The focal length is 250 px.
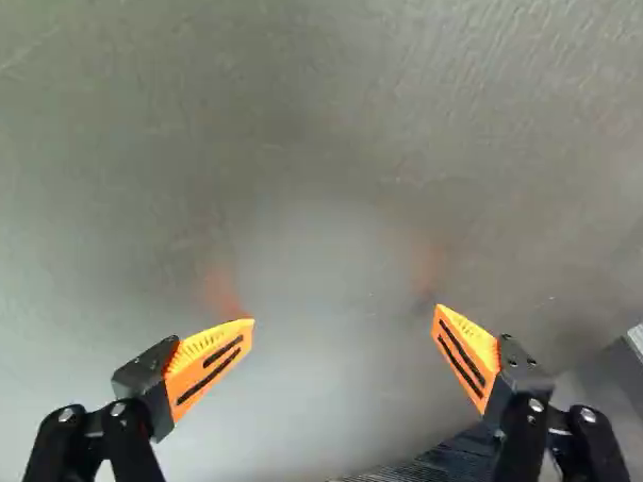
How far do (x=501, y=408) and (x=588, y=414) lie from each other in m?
0.03

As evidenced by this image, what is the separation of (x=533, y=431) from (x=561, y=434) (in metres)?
0.02

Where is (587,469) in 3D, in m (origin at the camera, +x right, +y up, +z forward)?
(0.091, -0.078, 0.074)

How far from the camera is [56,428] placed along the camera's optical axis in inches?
3.62

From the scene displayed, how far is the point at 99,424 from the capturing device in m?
0.09

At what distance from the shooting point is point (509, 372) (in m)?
0.11

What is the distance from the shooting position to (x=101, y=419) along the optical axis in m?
0.09

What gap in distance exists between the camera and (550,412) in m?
0.10

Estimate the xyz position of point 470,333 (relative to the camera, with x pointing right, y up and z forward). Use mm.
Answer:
(84, -52, 137)

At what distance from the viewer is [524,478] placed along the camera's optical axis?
7.2 cm

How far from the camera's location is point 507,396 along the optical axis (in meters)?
0.10

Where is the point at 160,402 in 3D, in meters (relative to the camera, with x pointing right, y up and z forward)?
(-0.069, -0.069, 0.107)

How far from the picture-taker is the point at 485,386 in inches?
4.47

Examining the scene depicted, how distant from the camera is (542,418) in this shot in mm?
90
